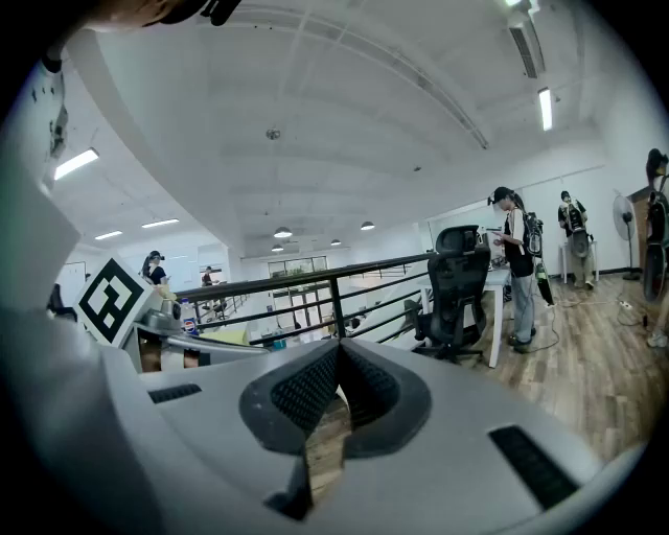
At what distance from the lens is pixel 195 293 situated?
31.54 inches

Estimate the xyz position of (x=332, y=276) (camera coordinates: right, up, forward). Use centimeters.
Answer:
(-3.5, -11.3, 122.6)

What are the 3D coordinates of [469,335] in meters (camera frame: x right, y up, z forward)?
(0.917, -0.514, 0.847)

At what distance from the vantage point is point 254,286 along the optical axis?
97.2cm

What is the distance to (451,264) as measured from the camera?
34.63 inches

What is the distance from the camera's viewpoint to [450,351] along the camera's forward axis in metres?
1.060

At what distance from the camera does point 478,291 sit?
88.8cm

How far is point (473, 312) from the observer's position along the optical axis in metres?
0.858

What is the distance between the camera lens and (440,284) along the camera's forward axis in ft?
2.995

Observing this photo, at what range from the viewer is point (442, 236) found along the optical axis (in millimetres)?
892

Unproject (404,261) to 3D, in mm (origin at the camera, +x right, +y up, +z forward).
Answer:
(697, 2, 1583)

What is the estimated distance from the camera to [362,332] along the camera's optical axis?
1.321 meters
